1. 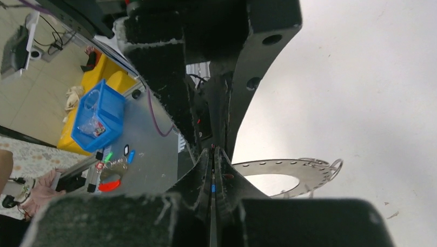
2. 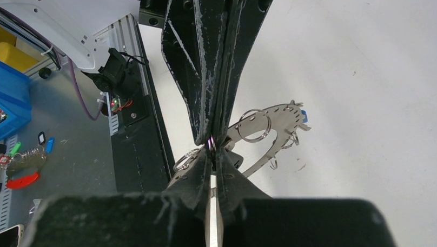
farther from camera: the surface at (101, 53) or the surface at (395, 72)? surface at (101, 53)
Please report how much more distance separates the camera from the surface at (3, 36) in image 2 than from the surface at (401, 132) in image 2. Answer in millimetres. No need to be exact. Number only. 1888
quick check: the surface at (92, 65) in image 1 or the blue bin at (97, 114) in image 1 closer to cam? blue bin at (97, 114) in image 1
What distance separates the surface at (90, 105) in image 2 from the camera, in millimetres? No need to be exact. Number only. 662
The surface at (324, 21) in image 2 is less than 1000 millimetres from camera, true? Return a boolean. True
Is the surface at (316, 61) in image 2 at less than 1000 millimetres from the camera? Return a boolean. True
